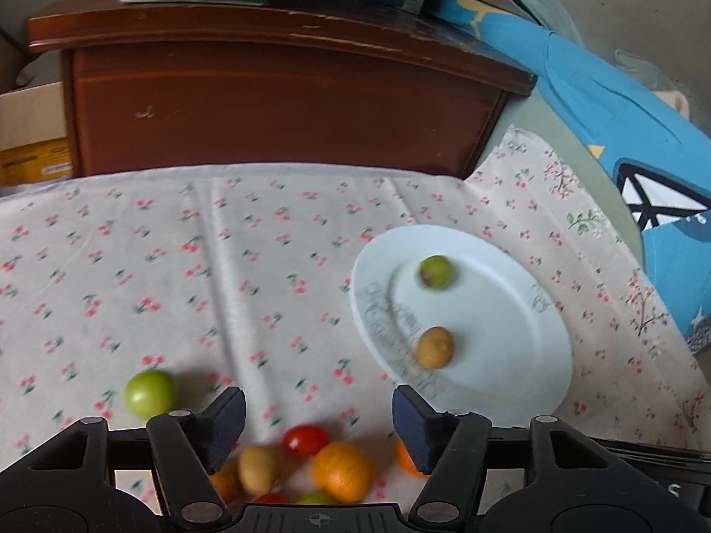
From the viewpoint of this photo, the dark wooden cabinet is 325 millimeters away.
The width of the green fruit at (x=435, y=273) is 32 millimeters.
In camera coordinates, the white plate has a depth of 302 millimeters.
